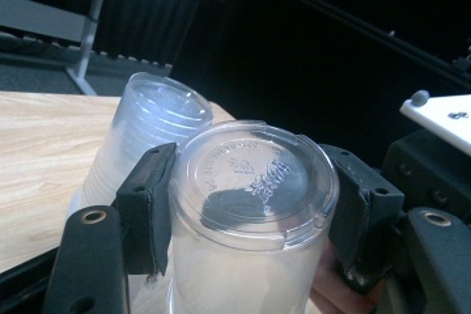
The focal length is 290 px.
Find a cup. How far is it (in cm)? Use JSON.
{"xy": [255, 183], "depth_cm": 8.7}
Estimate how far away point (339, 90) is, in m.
1.160
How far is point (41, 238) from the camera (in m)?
0.250
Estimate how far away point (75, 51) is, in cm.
205.3
